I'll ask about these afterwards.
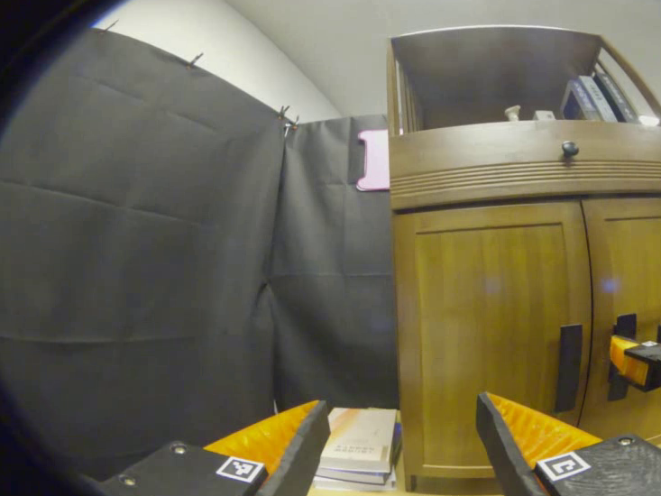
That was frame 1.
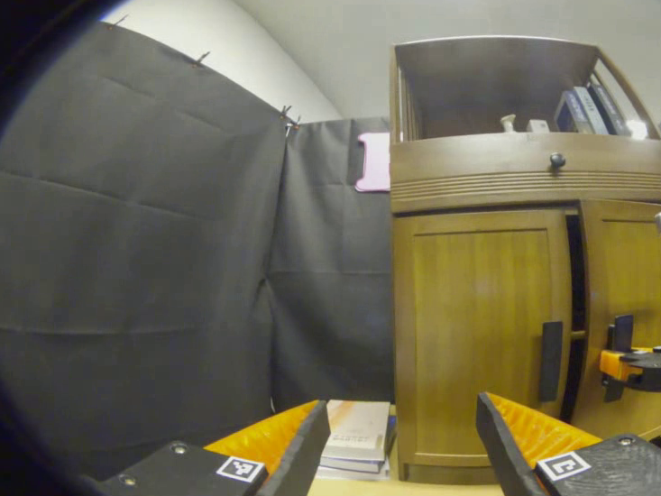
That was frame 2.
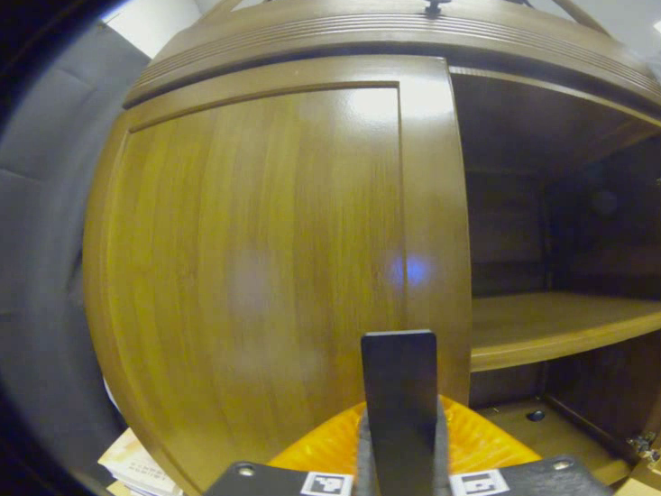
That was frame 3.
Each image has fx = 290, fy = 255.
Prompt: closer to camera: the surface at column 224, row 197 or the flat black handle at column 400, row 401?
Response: The flat black handle at column 400, row 401.

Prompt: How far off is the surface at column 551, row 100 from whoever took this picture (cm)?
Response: ~15.4 cm.

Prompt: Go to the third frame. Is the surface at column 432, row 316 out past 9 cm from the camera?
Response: Yes.

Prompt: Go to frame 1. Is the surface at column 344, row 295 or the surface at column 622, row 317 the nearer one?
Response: The surface at column 622, row 317.

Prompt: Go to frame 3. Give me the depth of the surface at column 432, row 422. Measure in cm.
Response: ~8.8 cm.

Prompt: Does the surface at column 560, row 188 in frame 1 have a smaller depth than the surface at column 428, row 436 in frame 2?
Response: Yes.

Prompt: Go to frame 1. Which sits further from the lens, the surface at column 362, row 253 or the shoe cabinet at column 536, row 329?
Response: The surface at column 362, row 253.

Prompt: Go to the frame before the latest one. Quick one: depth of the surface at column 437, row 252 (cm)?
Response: ~33.7 cm.

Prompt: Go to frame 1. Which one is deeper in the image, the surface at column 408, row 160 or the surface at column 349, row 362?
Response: The surface at column 349, row 362.

